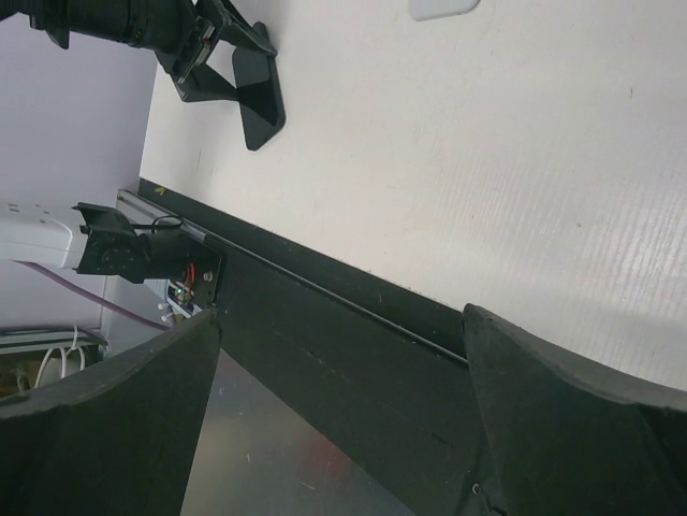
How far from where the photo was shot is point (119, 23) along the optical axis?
39.4cm

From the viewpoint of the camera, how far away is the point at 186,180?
2.061ft

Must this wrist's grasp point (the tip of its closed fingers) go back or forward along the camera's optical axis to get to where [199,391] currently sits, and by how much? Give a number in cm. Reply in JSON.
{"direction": "back", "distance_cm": 2.3}

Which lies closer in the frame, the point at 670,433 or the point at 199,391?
the point at 670,433

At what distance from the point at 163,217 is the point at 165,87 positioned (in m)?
0.225

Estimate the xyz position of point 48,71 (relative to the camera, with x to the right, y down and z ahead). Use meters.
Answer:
(-0.470, -0.305, 0.658)

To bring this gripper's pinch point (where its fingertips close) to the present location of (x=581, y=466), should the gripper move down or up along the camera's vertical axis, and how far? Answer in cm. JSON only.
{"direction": "down", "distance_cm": 1.9}

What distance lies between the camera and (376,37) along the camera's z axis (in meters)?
0.387

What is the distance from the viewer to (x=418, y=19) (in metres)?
0.356

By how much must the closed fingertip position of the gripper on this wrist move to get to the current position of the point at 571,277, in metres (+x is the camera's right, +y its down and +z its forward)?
(0.149, -0.008, 0.121)

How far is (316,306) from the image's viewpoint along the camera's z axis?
0.427m

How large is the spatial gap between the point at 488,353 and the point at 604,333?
18.0 centimetres

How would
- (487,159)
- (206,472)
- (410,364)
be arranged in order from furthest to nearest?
1. (206,472)
2. (410,364)
3. (487,159)

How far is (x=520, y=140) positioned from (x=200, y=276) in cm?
43.3

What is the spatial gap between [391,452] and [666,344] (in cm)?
21.9

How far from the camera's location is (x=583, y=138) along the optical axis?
0.878 feet

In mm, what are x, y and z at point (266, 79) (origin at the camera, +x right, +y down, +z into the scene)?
(-91, -215, 487)

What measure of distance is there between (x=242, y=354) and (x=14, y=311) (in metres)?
0.528

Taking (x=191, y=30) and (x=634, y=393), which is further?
(x=191, y=30)

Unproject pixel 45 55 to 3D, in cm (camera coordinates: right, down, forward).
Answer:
(-46.7, -32.5, 64.7)

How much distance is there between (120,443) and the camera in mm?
83

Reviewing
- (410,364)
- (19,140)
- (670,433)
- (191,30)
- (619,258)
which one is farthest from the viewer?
(19,140)

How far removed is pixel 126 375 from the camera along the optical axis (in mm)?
87

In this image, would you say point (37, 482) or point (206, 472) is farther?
point (206, 472)

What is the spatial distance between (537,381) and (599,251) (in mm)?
208

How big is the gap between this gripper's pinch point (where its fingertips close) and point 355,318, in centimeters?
24.4

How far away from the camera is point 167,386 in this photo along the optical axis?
10.4 centimetres
